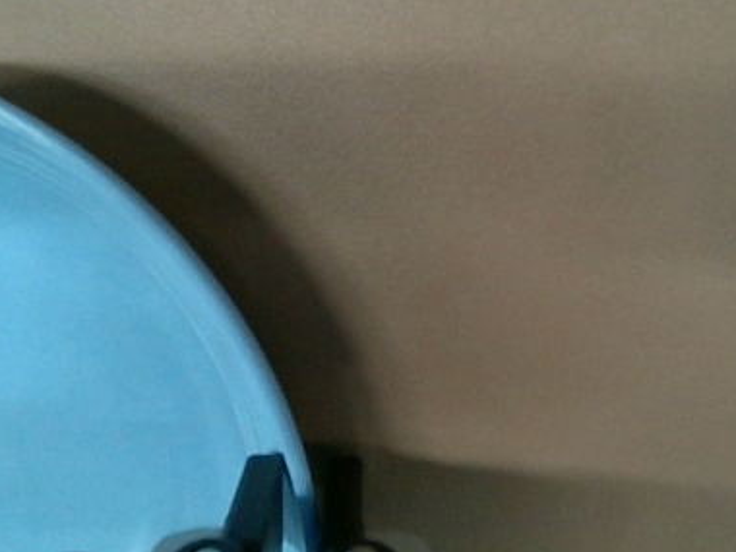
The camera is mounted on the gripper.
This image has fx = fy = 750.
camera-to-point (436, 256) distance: 0.141 m
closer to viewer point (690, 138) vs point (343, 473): point (690, 138)
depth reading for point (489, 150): 0.132 m
